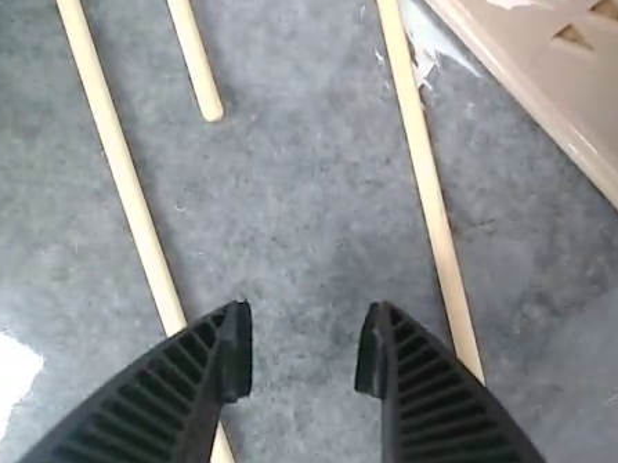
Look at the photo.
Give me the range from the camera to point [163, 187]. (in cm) 17.2
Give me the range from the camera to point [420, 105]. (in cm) 17.5
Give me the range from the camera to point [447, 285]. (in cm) 17.2
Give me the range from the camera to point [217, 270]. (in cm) 17.2
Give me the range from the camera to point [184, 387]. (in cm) 10.4
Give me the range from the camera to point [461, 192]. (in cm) 17.5
